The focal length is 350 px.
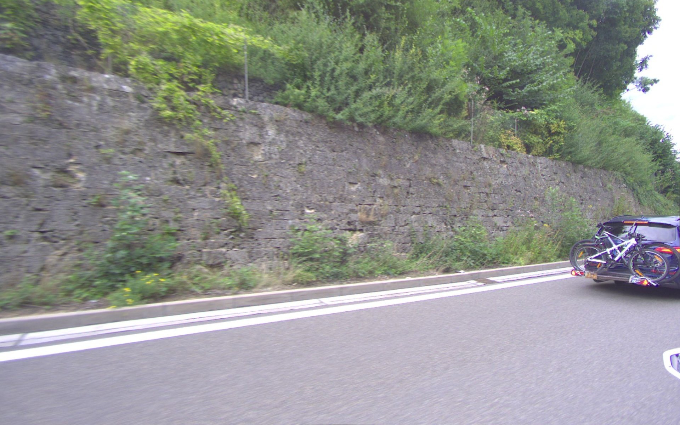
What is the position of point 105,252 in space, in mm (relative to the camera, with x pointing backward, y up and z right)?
(-5437, -562, -3707)

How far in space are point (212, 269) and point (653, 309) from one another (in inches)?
294

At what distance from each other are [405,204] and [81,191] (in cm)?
702

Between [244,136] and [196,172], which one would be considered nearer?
[196,172]

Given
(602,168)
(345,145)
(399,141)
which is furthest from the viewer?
(602,168)

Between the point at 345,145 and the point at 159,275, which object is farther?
the point at 345,145

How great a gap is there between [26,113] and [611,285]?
998 cm

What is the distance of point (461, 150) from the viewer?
11.2m

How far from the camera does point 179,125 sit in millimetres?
6780

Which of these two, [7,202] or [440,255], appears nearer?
[7,202]

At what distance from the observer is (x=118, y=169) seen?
17.6 feet

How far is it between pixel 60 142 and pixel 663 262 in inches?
394

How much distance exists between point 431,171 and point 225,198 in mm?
5982

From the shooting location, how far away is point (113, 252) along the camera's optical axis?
5.42m

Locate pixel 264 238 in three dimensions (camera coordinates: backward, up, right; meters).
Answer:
(-7.11, -0.46, -1.60)

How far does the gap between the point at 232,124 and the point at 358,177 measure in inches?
125

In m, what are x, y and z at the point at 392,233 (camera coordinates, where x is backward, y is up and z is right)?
(-8.84, -0.44, 1.26)

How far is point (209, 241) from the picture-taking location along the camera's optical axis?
6523mm

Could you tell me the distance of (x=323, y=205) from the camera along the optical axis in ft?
26.2

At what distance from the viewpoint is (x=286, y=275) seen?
269 inches

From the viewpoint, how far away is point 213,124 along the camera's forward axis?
714cm

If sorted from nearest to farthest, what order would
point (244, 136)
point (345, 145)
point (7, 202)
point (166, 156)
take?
point (7, 202)
point (166, 156)
point (244, 136)
point (345, 145)

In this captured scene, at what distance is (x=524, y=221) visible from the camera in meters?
11.2
